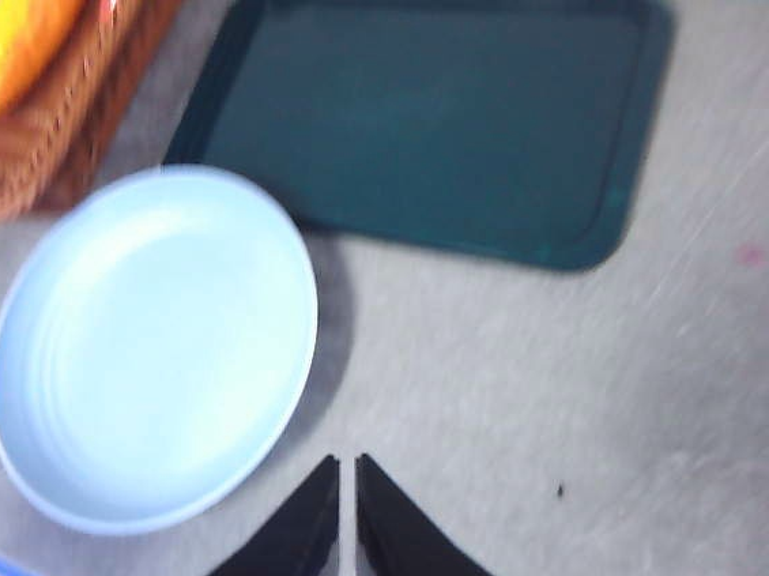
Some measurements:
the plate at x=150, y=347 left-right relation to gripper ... left
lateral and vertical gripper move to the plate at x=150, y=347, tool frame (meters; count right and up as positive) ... [-0.111, -0.066]
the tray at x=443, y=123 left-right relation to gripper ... right
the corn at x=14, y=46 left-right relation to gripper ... left
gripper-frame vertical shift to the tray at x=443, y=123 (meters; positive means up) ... 0.054
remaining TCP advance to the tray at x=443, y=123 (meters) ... 0.243
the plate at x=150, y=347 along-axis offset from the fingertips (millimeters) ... 217
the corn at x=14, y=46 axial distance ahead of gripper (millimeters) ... 331
